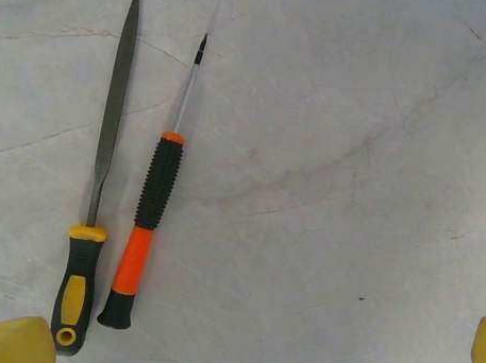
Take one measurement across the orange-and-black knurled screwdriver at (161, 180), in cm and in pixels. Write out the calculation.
Actual size ≈ 1.2 cm
Edges: (147, 176), (172, 184)
Size in pixels = √((172 - 147)² + (184 - 176)²) = 26 px
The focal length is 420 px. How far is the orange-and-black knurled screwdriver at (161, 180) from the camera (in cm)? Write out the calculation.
Depth = focal length × actual size / size in pixels = 420 × 1.2 / 26 = 19.4 cm
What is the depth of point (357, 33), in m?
0.219
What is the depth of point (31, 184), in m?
0.194
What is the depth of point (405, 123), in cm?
22.8
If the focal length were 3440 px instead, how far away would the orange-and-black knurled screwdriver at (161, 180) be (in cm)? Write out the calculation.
Depth = focal length × actual size / size in pixels = 3440 × 1.2 / 26 = 158.8 cm
